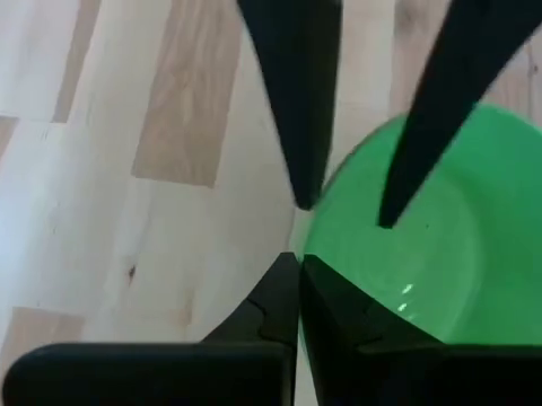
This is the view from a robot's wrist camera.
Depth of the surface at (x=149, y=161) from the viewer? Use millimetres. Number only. 195
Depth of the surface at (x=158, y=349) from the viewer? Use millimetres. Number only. 35
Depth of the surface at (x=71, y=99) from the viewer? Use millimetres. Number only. 206
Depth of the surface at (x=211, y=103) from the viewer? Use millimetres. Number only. 203
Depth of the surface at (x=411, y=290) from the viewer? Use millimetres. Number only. 155
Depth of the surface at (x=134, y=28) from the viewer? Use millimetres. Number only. 216
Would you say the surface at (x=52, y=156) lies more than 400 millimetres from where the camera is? No.
